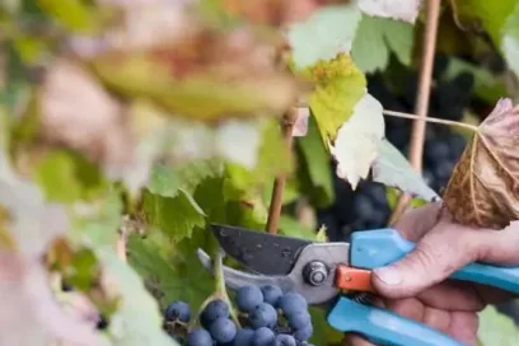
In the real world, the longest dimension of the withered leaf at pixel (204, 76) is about 8cm.
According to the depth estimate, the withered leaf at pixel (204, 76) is 65cm from the camera.
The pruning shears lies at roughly 105cm from the camera.
